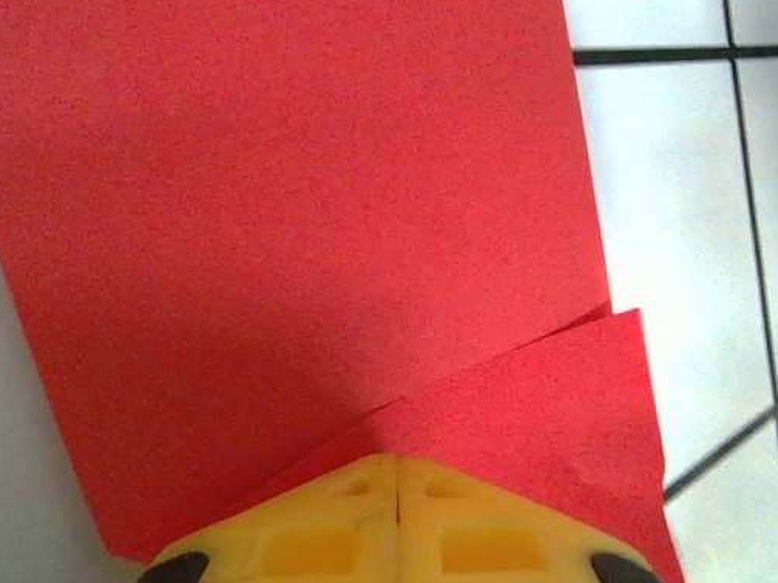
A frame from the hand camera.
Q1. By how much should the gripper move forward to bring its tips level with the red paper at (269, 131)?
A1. 1.6 cm

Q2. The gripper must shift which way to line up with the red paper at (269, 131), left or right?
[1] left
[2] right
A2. 1

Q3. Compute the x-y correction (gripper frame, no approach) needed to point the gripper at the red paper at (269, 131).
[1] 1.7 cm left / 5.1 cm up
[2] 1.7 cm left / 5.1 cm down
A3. 1

